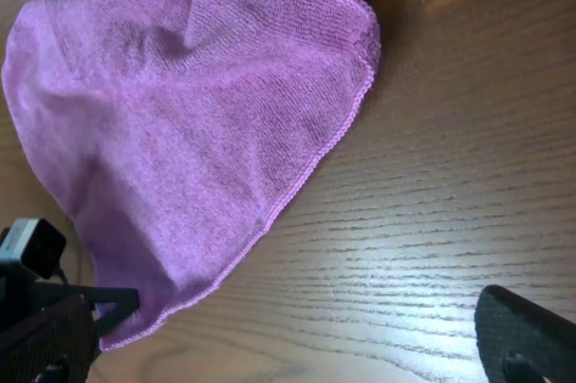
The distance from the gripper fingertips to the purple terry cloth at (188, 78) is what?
Distance is 6.5 inches.
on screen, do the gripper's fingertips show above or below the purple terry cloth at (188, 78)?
The gripper's fingertips appear below the purple terry cloth at (188, 78) in the 2D image.
